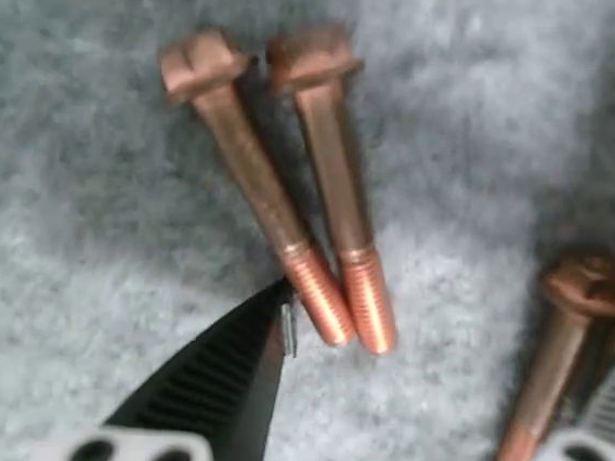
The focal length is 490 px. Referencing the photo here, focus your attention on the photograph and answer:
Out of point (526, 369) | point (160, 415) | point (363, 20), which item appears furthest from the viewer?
point (526, 369)

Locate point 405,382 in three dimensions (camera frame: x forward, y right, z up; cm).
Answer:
(13.8, 2.8, -4.3)

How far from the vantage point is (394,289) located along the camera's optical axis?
5.07 inches

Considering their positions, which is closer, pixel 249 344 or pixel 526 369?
pixel 249 344

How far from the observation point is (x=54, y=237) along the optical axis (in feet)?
0.407

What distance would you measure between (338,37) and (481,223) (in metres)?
0.057

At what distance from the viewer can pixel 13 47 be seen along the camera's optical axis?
0.363 feet

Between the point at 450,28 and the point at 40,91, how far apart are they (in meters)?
0.094

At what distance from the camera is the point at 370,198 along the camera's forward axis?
4.71 inches

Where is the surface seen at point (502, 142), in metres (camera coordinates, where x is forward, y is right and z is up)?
(0.115, 0.047, 0.021)

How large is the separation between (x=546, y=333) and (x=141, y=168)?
0.370 ft

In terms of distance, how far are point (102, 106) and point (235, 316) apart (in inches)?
2.27

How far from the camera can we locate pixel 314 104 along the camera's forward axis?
0.110 m

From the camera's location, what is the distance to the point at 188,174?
0.118 metres

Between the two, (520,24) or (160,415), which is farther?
(520,24)

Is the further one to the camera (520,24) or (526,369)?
(526,369)

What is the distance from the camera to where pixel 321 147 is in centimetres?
11.3

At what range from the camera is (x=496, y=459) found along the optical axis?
146 millimetres

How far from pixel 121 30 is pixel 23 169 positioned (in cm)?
4.1

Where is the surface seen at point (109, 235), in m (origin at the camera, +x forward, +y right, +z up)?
(0.124, -0.049, -0.001)

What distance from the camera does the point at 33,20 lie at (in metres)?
0.109

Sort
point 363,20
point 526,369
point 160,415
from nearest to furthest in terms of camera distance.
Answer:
point 160,415, point 363,20, point 526,369

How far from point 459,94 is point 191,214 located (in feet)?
0.230
